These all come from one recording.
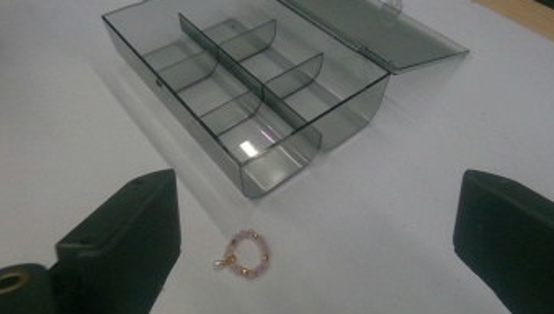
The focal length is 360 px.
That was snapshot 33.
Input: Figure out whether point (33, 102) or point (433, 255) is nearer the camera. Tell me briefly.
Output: Looks like point (433, 255).
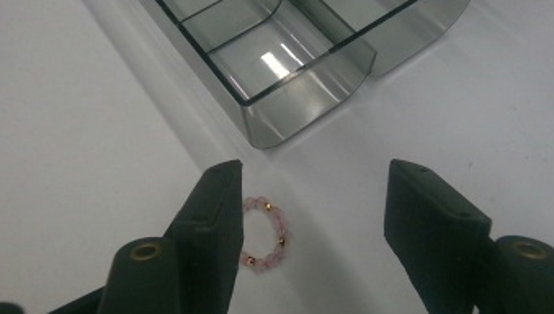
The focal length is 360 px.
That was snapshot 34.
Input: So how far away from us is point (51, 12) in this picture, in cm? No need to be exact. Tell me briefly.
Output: About 19 centimeters.
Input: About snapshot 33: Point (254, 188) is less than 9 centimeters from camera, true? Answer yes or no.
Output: no
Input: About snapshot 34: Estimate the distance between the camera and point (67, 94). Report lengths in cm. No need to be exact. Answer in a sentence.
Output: I'd estimate 17 centimeters.
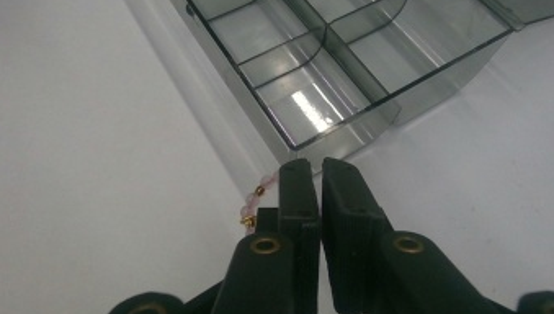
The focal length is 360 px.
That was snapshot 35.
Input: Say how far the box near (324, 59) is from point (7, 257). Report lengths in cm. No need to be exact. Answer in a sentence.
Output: I get 19 centimeters.
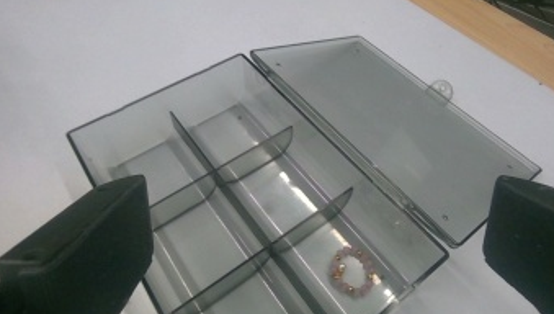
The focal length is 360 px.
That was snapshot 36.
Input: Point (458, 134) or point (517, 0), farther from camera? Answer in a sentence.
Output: Point (517, 0) is deeper.
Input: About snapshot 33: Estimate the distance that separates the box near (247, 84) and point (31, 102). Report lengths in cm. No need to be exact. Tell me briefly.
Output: Around 17 centimeters.
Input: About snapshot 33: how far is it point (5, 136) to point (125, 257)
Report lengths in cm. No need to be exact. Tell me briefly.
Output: roughly 25 centimeters
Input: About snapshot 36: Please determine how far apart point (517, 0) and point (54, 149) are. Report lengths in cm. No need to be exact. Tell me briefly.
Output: Just about 187 centimeters.
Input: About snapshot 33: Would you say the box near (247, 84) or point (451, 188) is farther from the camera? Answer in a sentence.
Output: The box near (247, 84), it's more distant.
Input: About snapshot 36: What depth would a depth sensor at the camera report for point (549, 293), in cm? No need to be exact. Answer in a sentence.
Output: I'd estimate 7 centimeters.
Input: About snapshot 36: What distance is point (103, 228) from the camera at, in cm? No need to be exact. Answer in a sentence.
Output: That's 7 centimeters.
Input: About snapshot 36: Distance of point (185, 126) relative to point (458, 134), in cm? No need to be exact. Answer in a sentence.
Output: I get 20 centimeters.
